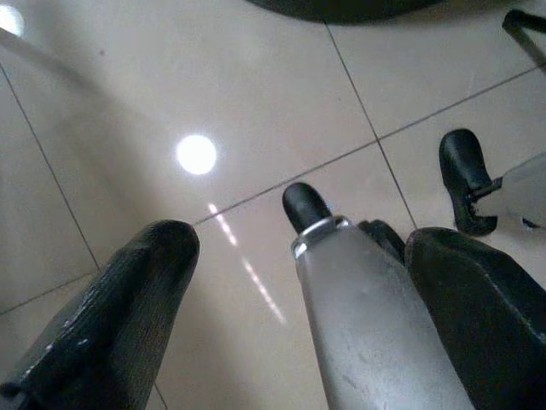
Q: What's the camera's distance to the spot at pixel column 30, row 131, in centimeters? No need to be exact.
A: That's 65 cm.
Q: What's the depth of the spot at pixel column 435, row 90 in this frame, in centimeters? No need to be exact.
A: Approximately 61 cm.
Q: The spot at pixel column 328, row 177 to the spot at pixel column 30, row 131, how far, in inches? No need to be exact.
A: Approximately 22 in.
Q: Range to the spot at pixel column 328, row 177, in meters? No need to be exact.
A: 0.62 m, roughly.
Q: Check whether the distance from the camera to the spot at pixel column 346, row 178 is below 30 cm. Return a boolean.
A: false
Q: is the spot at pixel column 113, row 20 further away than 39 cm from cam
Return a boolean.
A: true
